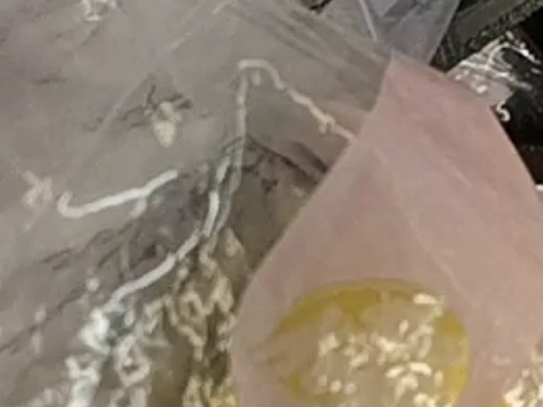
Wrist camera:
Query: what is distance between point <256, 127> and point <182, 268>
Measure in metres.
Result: 0.034 m
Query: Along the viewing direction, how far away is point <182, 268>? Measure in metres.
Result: 0.119 m
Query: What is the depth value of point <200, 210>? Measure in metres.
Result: 0.125 m
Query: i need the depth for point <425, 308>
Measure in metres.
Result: 0.086 m
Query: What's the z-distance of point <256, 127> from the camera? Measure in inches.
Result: 5.4 in
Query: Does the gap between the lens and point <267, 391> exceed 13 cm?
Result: no
